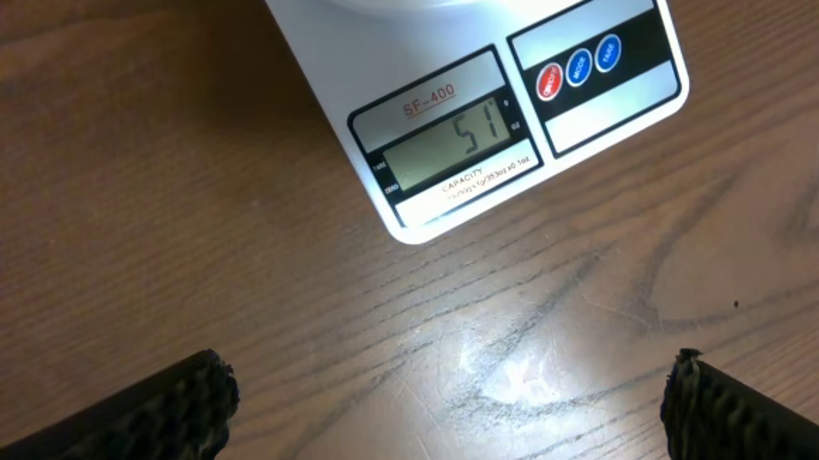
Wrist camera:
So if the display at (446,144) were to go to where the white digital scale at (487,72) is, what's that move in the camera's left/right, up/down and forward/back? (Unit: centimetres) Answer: right 1.7 cm, then up 2.9 cm, then back 0.3 cm
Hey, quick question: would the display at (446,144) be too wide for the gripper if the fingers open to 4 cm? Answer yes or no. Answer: no
